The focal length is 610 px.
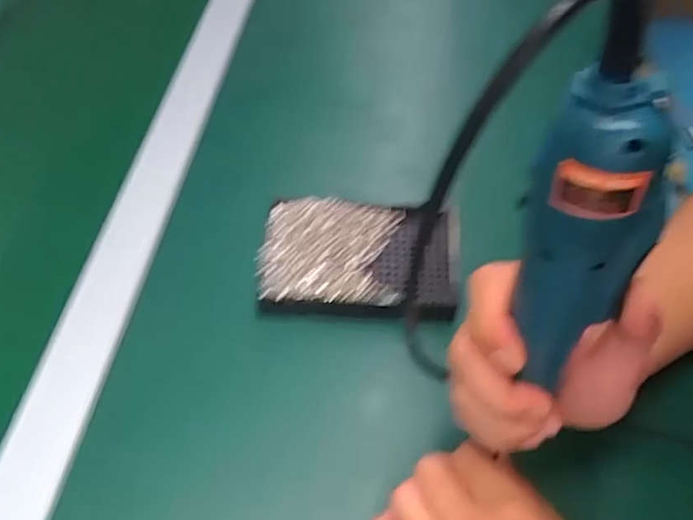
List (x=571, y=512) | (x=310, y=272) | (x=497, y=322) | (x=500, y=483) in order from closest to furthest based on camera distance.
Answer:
(x=497, y=322) → (x=500, y=483) → (x=571, y=512) → (x=310, y=272)

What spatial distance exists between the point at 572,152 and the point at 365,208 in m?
0.273

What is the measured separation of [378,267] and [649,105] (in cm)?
27.3

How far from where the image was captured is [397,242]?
444 millimetres

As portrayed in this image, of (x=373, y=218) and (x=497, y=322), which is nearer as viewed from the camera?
(x=497, y=322)

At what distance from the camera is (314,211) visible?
1.451 ft

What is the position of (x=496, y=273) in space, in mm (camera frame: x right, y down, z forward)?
(65, 6, 261)

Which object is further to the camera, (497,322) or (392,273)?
(392,273)

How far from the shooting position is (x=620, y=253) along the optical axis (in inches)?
8.11

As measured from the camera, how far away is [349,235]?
44.1 centimetres

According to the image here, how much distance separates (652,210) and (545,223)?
0.111 ft

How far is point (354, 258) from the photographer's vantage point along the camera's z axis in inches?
17.11

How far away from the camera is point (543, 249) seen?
0.700ft

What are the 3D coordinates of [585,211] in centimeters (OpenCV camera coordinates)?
(7.6, -1.5, 19.1)

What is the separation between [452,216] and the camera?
448 millimetres

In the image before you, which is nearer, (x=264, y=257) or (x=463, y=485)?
(x=463, y=485)

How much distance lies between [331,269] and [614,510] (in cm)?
23.1

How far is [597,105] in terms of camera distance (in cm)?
17.3

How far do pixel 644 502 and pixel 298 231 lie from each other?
0.913ft

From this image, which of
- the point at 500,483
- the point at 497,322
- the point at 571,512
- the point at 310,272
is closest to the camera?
the point at 497,322

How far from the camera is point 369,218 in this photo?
17.75 inches

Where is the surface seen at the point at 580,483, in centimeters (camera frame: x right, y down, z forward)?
(14.2, 13.5, 36.2)
